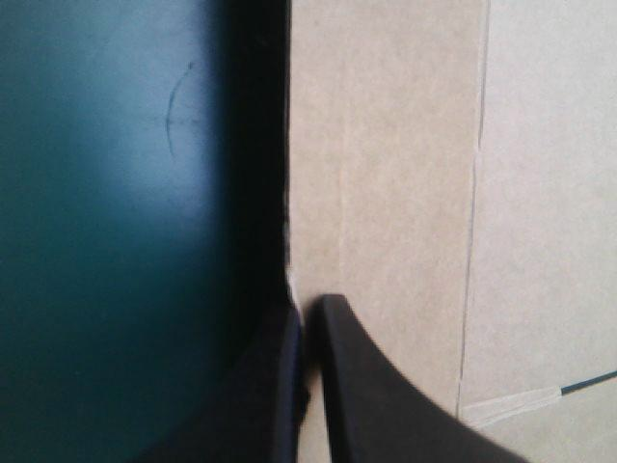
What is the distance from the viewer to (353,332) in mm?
96

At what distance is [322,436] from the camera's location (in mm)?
125

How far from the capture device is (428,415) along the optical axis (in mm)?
68

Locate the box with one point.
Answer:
(405, 193)

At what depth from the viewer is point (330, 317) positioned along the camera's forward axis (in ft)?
0.334

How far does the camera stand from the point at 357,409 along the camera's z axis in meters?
0.070
